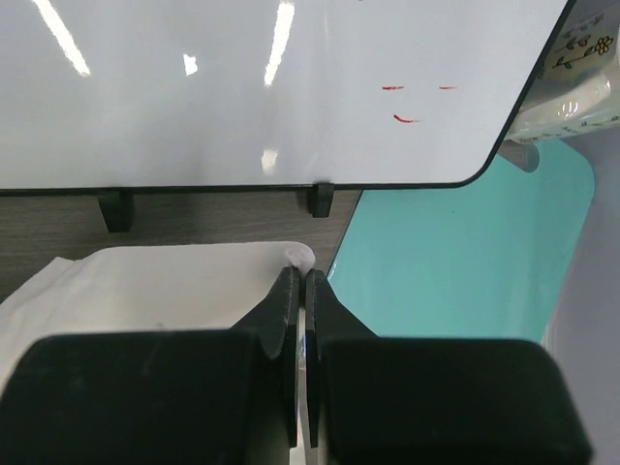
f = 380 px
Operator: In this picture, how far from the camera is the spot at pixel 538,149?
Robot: About 38.4 centimeters.
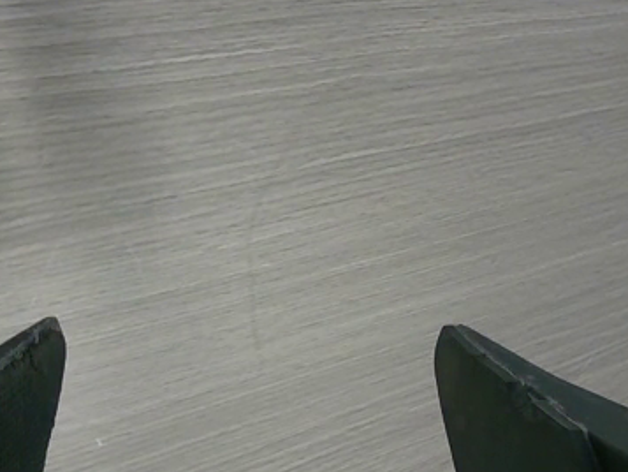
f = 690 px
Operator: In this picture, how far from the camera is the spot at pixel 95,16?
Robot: About 25.6 centimeters.
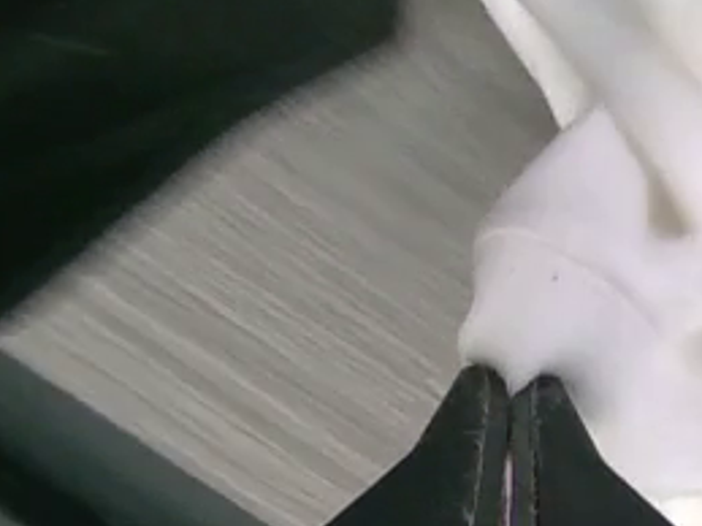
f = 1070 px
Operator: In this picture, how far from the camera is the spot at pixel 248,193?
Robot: About 26.0 centimeters.
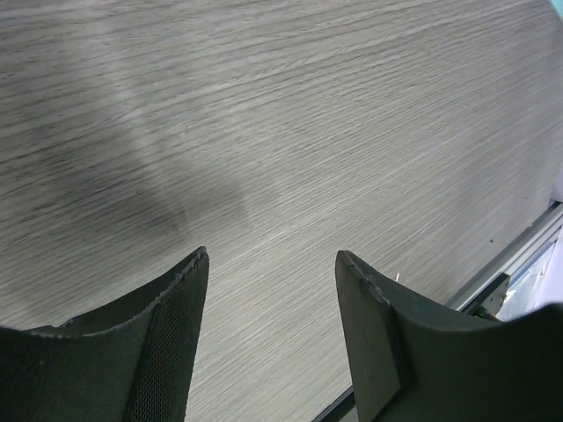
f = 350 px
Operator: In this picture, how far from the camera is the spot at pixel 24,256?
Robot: About 12.0 centimeters.
